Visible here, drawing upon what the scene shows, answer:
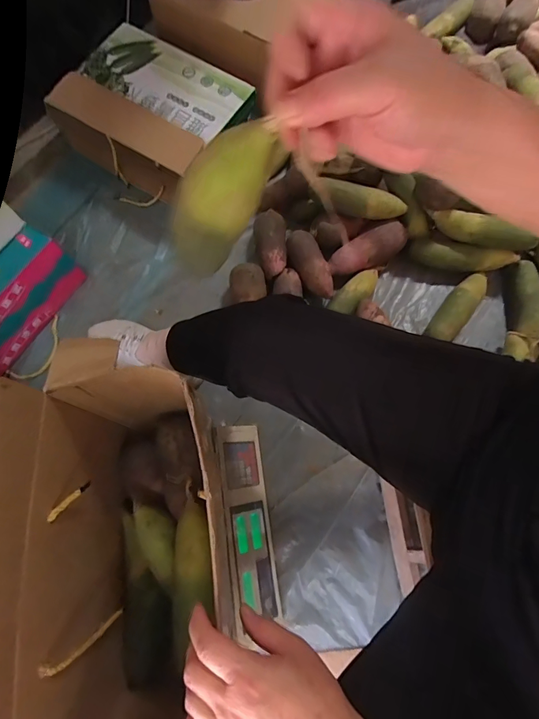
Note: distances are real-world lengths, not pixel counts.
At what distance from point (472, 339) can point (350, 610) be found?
573 mm

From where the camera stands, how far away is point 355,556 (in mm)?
651

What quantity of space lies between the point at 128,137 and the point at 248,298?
41.1 centimetres

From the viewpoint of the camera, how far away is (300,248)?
748 millimetres

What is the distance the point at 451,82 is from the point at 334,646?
2.453 feet

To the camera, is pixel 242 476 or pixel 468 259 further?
pixel 468 259

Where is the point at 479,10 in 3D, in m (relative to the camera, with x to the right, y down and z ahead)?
(0.555, -0.921, 0.977)

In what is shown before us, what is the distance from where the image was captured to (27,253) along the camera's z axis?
26.44 inches

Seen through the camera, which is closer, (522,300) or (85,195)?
(522,300)

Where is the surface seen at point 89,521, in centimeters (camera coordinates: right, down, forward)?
(-21.8, 19.7, 44.9)

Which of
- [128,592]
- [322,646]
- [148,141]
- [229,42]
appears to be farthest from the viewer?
[229,42]

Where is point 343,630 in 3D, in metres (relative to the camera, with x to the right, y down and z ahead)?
(0.123, 0.455, 0.622)

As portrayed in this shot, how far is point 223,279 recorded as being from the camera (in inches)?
31.58

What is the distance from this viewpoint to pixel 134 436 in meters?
0.562

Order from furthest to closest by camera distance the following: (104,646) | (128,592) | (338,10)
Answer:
1. (128,592)
2. (104,646)
3. (338,10)

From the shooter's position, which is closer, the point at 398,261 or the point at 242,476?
the point at 242,476

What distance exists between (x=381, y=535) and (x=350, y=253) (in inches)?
21.65

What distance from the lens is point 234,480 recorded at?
630 millimetres

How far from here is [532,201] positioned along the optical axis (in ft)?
0.848

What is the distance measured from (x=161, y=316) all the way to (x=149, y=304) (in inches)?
1.43

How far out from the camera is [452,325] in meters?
0.731

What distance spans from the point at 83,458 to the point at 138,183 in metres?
0.710

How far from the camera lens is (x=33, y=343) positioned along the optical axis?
2.456 feet
